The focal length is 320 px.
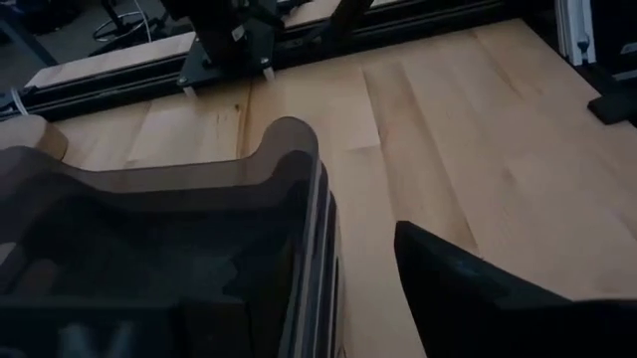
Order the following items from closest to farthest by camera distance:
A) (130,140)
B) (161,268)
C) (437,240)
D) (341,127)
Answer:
(437,240) → (161,268) → (341,127) → (130,140)

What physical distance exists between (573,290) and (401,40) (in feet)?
1.062

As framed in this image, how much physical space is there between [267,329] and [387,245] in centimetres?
17.5

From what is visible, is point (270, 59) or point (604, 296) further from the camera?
point (270, 59)

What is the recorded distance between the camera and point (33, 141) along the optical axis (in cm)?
37.3

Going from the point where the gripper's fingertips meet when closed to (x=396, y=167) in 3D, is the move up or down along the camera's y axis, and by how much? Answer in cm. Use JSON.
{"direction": "up", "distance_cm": 3.1}

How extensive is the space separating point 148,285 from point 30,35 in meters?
2.808

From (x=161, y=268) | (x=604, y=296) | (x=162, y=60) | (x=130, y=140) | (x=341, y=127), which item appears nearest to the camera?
(x=604, y=296)

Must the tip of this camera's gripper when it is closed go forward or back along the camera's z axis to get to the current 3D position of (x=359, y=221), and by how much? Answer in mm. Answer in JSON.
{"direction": "forward", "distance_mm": 142}

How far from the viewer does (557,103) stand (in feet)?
0.946

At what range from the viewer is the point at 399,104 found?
329 millimetres

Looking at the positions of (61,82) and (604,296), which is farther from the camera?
(61,82)

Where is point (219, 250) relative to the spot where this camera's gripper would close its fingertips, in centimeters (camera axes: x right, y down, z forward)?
(-8.5, 3.1, 12.8)

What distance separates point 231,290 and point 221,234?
18.0 cm

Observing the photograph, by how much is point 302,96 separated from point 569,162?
10.30 inches

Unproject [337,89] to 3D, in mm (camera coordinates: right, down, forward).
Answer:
(19, -104, 366)

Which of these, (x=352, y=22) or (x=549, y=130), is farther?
(x=352, y=22)

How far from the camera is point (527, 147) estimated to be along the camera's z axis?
0.867 ft

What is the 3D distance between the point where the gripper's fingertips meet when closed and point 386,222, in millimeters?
143

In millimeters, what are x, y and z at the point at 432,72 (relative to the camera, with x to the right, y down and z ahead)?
(123, -121, 354)

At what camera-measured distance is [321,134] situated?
324 millimetres

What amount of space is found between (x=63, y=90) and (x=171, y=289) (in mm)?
430

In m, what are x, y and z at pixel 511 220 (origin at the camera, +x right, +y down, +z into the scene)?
(0.135, 0.027, 0.227)

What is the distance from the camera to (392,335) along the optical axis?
196 mm

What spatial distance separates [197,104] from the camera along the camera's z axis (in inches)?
15.99

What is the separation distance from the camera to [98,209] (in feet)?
0.728

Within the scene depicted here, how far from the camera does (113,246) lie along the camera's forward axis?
0.760 feet
